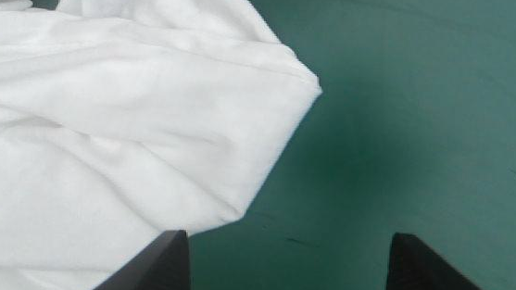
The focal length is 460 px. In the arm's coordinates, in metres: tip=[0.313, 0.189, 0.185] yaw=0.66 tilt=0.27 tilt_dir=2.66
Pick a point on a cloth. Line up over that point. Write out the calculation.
Cloth: at (147, 100)
Going straight down, the gripper lands at: (310, 186)
Offset right in the picture ≈ -0.077 m
Offset up in the picture ≈ 0.041 m
Picture right, in the arm's axes = (cos(yaw), sin(yaw)) = (cos(0.66), sin(0.66)) = (0.790, 0.613)
Picture up, in the arm's axes = (-sin(yaw), cos(yaw)) = (-0.613, 0.790)
Move = offset right · picture right + offset up · picture up = -0.077 · (0.790, 0.613) + 0.041 · (-0.613, 0.790) = (-0.086, -0.015) m
Target = tip + move = (0.313, 0.189) + (-0.086, -0.015) = (0.227, 0.174) m
Length of the move = √((-0.086)² + (-0.015)²) = 0.087 m
Lined up already (within 0.02 m)? 0.087 ≥ 0.02, so no
